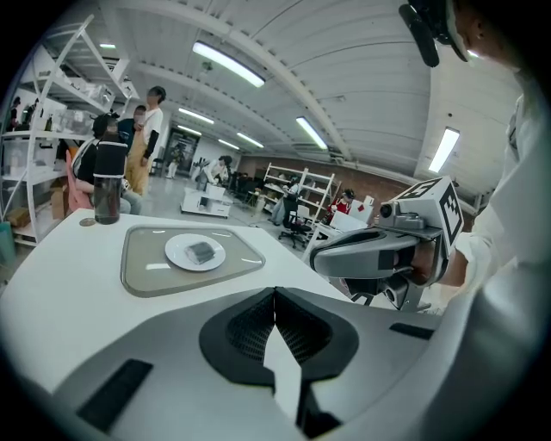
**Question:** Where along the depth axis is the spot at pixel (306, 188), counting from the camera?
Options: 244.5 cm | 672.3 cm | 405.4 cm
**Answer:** 405.4 cm

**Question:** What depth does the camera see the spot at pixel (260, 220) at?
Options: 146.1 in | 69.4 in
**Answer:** 146.1 in

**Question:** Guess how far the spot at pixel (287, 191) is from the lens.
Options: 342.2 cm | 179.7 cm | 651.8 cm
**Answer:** 342.2 cm

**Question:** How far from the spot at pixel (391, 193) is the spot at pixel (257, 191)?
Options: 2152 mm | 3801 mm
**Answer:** 3801 mm

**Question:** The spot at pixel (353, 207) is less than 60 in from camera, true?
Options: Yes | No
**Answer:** No

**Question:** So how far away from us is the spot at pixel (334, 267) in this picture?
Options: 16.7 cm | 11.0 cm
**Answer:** 11.0 cm

